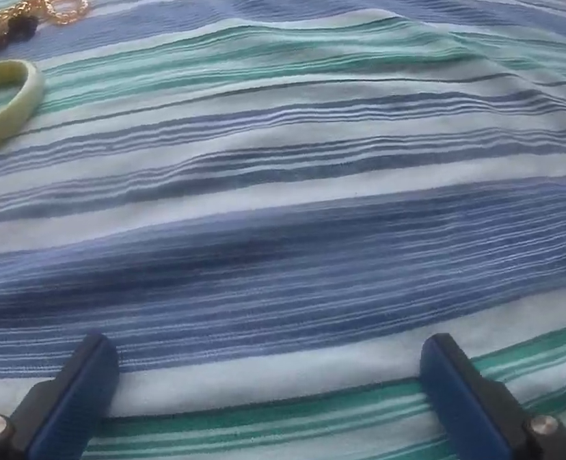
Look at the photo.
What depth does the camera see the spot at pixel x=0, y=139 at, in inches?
6.5 inches
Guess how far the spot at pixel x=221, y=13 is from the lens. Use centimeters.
23.5 centimeters
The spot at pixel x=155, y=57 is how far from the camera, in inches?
8.1 inches
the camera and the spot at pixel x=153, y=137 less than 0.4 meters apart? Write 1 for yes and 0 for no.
1
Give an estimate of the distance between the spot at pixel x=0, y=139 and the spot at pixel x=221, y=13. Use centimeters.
15.1 centimeters
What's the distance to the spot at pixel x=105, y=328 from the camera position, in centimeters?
11.5 centimeters
